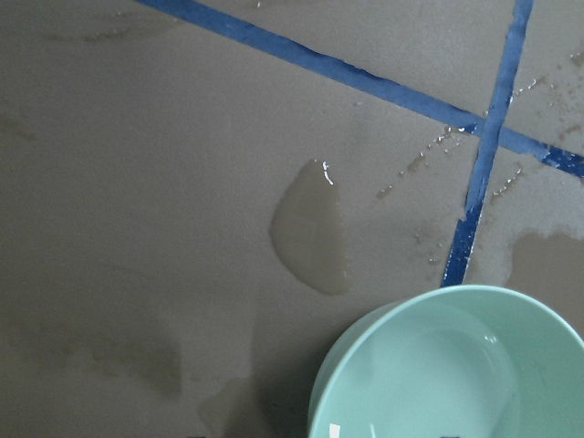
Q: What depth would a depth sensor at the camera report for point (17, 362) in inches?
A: Around 6.4 in
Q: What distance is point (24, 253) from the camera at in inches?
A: Around 6.5 in
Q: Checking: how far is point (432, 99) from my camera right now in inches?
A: Around 7.9 in
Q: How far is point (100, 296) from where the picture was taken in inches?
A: Around 6.7 in
